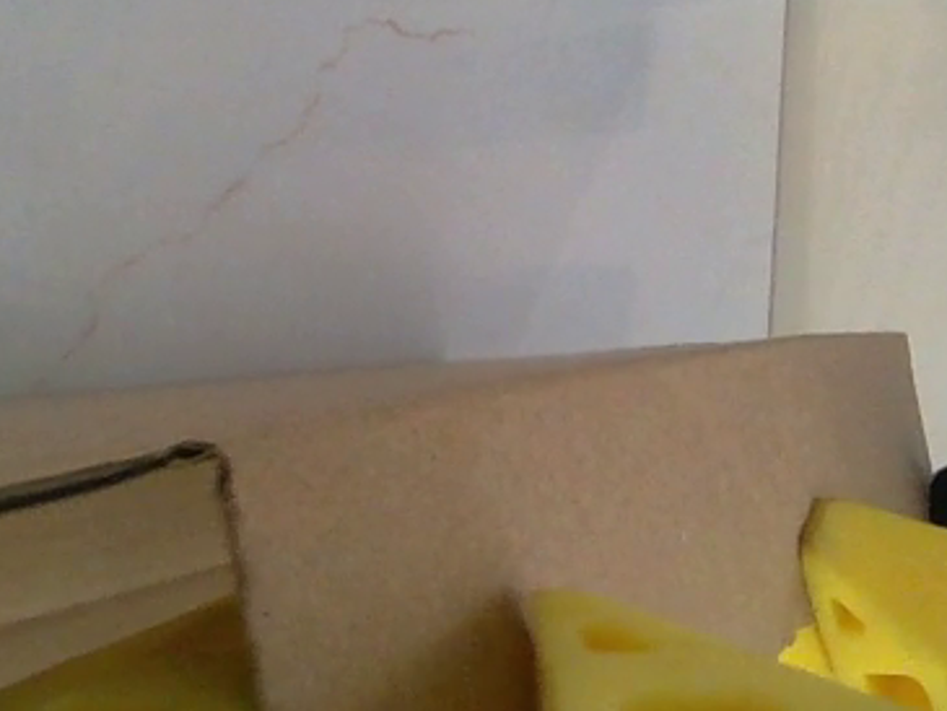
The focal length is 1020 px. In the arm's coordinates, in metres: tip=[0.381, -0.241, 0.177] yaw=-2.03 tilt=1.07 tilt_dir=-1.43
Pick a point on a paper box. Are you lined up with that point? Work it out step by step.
Paper box: pixel (561, 468)
Going straight down, the gripper lands at: (423, 638)
Error right in the image ≈ 0.024 m
Error up in the image ≈ 0.013 m
Image right, in the arm's axes = (cos(yaw), sin(yaw)) = (cos(-2.03), sin(-2.03)) = (-0.443, -0.896)
Image up, in the arm's axes = (-sin(yaw), cos(yaw)) = (0.896, -0.443)
Move = error right × image right + error up × image up = 0.024 × (-0.443, -0.896) + 0.013 × (0.896, -0.443) = (0.001, -0.027) m
New position = tip + move = (0.381, -0.241) + (0.001, -0.027) = (0.382, -0.268) m
Distance to move = √(0.001² + (-0.027)²) = 0.027 m
Lined up (within 0.02 m)? 0.027 ≥ 0.02, so no
